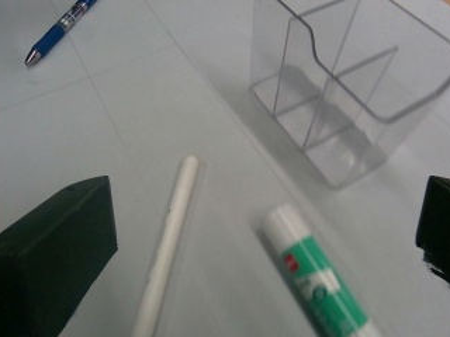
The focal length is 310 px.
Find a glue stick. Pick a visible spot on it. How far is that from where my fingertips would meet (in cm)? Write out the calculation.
Where the fingertips would meet: at (261, 185), depth: about 11.2 cm
Glue stick: at (319, 281), depth: about 17.8 cm
Ahead = object depth - fingertip depth = 17.8 - 11.2 = 6.6 cm
Right of the fingertips: about 3.9 cm
Down from the fingertips: about 6.0 cm
Distance = sqrt(ahead^2 + right^2 + down^2) = sqrt(6.6^2 + 3.9^2 + 6.0^2) = 9.7 cm
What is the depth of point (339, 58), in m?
0.242
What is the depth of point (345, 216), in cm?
22.4
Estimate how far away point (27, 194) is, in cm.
23.0
